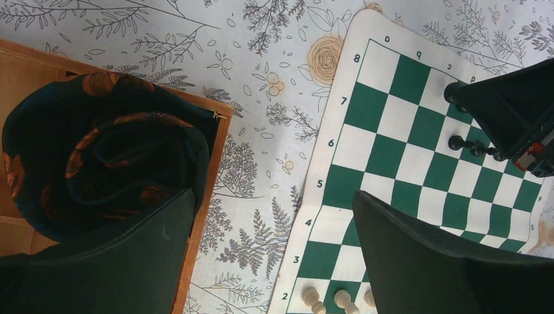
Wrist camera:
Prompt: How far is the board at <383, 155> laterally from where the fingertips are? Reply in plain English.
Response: 101 mm to the right, more or less.

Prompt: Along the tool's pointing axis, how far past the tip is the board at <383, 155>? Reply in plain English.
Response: Around 92 mm forward.

